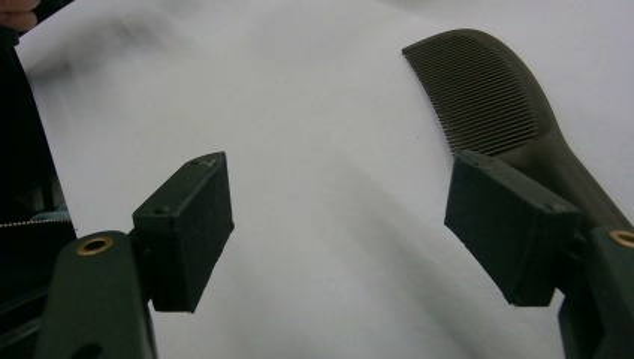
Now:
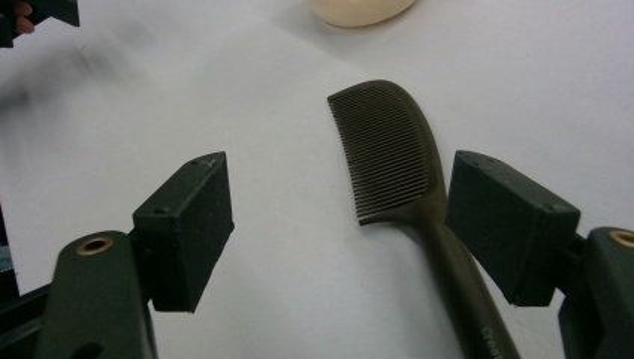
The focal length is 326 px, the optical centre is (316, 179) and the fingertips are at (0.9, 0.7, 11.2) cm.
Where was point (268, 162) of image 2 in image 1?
[341, 114]
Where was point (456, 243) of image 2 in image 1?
[588, 184]
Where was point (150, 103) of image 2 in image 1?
[200, 66]
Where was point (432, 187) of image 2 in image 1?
[545, 130]
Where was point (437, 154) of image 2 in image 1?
[545, 99]
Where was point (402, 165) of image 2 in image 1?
[503, 110]
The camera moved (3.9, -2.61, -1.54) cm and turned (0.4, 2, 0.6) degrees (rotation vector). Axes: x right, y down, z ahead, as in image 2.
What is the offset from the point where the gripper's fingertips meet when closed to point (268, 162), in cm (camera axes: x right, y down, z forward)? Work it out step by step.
Same point in image 1: (341, 114)
Lens distortion: small
Without the rotation = (341, 114) rotated by (-0.4, -2, -0.6) degrees = (329, 116)
Shift in x = 329 - 268 = 61 px
Pixels from centre = 329 - 316 = 13 px
Depth = (focal length * move right - pixels from centre * move ahead) / shift = (326 * 3.9 - 13 * (-1.54)) / 61 = (1271.4 - (-20.02)) / 61 = 1291.42 / 61 = 21.2 cm
Right of the camera = (x - centre x) * depth / focal length = (268 - 316) * 21.2 / 326 = -3.1 cm
Down from the camera = (y - centre y) * depth / focal length = (162 - 179) * 21.2 / 326 = -1.1 cm
Offset = (right, down, depth) - fingertips = (-3.1, -1.1, 21.2) - (0.9, 0.7, 11.2) = (-4.0, -1.8, 10.0) cm
Between the fingers? no
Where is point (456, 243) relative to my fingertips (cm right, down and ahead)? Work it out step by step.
Same point in image 1: (588, 184)
Lens distortion: small
Without the rotation = (588, 184) rotated by (-0.4, -2, -0.6) degrees = (569, 183)
Shift in x = 569 - 456 = 113 px
Pixels from centre = 569 - 316 = 253 px
Depth = (focal length * move right - pixels from centre * move ahead) / shift = (326 * 3.9 - 253 * (-1.54)) / 113 = (1271.4 - (-389.62)) / 113 = 1661.02 / 113 = 14.7 cm
Right of the camera = (x - centre x) * depth / focal length = (456 - 316) * 14.7 / 326 = 6.3 cm
Down from the camera = (y - centre y) * depth / focal length = (243 - 179) * 14.7 / 326 = 2.9 cm
Offset = (right, down, depth) - fingertips = (6.3, 2.9, 14.7) - (0.9, 0.7, 11.2) = (5.4, 2.2, 3.5) cm
Between the fingers? no
